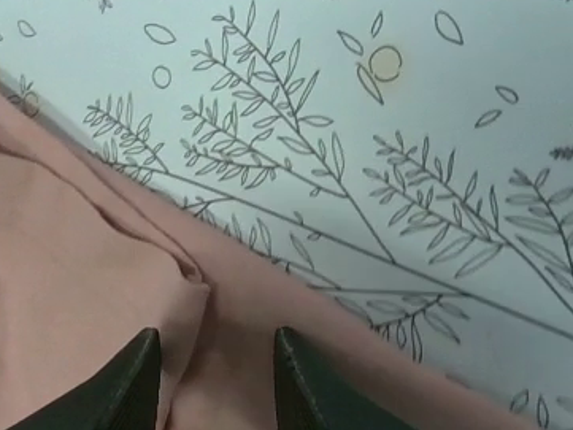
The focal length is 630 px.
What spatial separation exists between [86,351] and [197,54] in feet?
0.298

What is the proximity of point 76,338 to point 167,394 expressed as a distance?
0.036 m

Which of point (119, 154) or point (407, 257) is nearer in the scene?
point (407, 257)

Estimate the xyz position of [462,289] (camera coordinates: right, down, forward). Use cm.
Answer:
(3.6, 1.6, 13.2)

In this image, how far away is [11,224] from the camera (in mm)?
188

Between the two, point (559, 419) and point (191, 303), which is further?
point (191, 303)

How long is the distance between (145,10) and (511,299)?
0.117m

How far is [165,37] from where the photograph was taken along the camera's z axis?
0.544ft

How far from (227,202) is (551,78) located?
7.7 cm

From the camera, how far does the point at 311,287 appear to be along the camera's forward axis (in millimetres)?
149

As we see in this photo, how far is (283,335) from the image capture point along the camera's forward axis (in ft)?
0.452

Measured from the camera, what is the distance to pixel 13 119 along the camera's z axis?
0.191m

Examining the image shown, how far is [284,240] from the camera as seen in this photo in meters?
0.152

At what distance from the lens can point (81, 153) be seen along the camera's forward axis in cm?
18.3

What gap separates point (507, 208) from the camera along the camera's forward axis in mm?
127

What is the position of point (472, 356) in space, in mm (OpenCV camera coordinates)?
(38, 29, 131)

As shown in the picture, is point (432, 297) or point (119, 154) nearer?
point (432, 297)

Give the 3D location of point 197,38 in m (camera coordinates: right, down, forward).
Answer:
(-0.023, -0.045, 0.161)

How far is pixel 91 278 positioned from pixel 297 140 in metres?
0.075

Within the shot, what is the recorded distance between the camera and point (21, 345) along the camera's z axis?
0.188m

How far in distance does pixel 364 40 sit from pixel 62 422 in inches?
3.90
